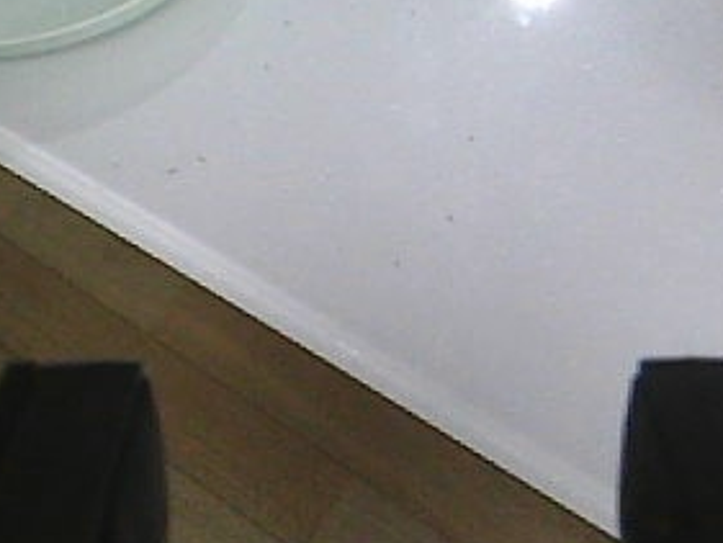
(1) Estimate, in the real 3D scene, the distance from the surface at column 178, row 377 to the surface at column 225, row 119.
Solution: around 804 mm
(2) depth from camera for the surface at column 129, row 451
Solution: around 101 mm
(3) Out of the surface at column 400, row 289 and the surface at column 57, row 292, which is closer in?
Solution: the surface at column 400, row 289
(4) Which one's nearer, the surface at column 178, row 377 or the surface at column 225, row 119?
Solution: the surface at column 225, row 119
(5) Estimate the camera's range to the surface at column 492, row 379.
Solution: around 351 mm
(6) How far away from the viewer does the surface at column 9, row 150 sit?
Solution: around 385 mm
(7) how far the surface at column 129, row 451 from the surface at column 400, row 289
Solution: around 263 mm
